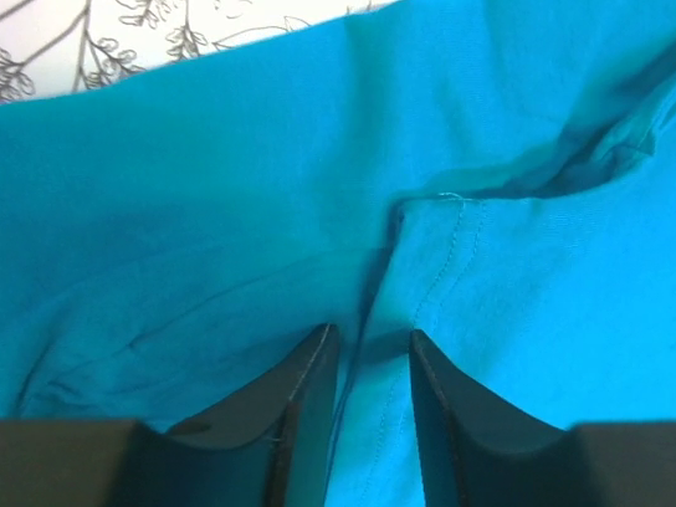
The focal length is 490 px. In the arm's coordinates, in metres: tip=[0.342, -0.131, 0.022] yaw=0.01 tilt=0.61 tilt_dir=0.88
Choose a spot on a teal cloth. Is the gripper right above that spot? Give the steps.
Teal cloth: at (583, 286)
Spot straight below the gripper: (369, 336)
Offset right in the picture: about 0.089 m
Offset up in the picture: about 0.000 m
Picture right, in the arm's axes = (cos(yaw), sin(yaw)) = (cos(0.01), sin(0.01)) = (1.000, 0.010)
Picture up, in the arm's axes = (-sin(yaw), cos(yaw)) = (-0.010, 1.000)
Move = offset right * picture right + offset up * picture up = 0.089 * (1.000, 0.010) + 0.000 * (-0.010, 1.000) = (0.089, 0.001) m
New position = tip + move = (0.342, -0.131) + (0.089, 0.001) = (0.431, -0.130) m
Length of the move = sqrt(0.089^2 + 0.001^2) = 0.089 m
Lined up (within 0.02 m)? 0.089 >= 0.02, so no
